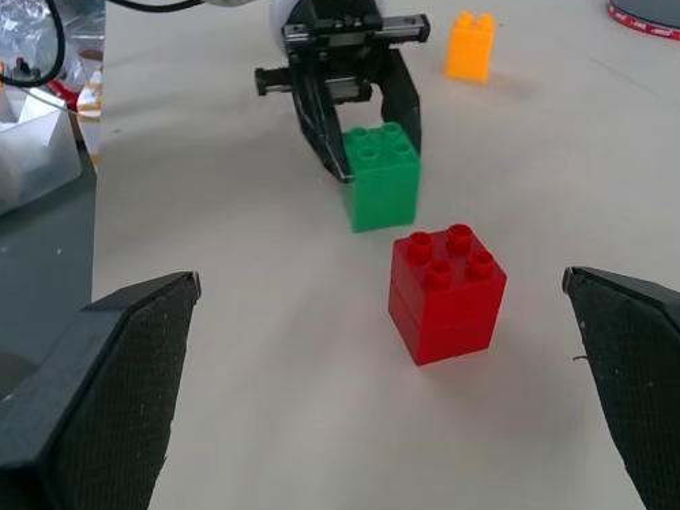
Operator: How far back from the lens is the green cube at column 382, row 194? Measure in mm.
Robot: The camera is separated from the green cube at column 382, row 194 by 256 millimeters.
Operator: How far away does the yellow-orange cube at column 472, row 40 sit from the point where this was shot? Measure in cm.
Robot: The yellow-orange cube at column 472, row 40 is at a depth of 39.9 centimeters.
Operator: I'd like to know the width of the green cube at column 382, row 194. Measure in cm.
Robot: The physical width of the green cube at column 382, row 194 comes out to 3.1 centimeters.
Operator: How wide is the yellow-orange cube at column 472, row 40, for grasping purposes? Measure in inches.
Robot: The span of the yellow-orange cube at column 472, row 40 from edge to edge is 1.2 inches.
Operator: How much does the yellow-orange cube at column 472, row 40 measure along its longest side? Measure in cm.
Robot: Measured along its longest side, the yellow-orange cube at column 472, row 40 is about 4.7 centimeters.
